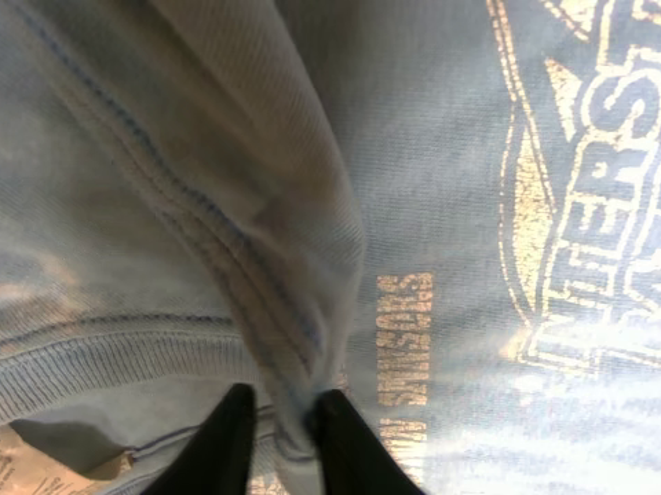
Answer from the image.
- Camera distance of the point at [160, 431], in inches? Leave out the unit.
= 5.1
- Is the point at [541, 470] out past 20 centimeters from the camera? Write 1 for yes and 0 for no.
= 0
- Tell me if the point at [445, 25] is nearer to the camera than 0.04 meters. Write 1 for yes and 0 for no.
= 0
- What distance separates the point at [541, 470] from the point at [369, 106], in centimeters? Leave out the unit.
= 11.6
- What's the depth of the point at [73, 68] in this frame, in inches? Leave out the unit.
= 3.1
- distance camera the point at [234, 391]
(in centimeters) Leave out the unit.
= 8.5
